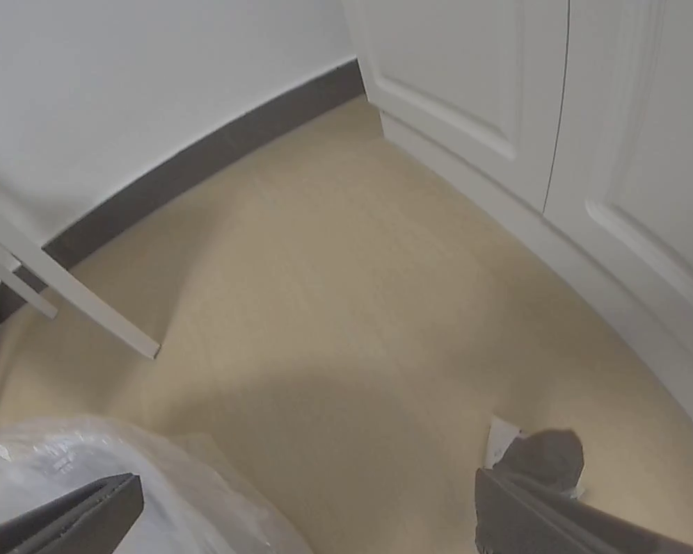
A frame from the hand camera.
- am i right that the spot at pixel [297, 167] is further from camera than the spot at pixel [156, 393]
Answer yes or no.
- Yes
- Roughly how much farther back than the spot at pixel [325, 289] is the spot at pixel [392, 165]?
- 13.6 cm
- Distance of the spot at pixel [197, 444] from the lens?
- 40.7 cm
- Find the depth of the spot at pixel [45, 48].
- 45.1 cm
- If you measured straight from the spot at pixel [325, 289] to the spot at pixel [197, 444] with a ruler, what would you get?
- 27.4 cm
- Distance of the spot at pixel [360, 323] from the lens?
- 46.7 cm
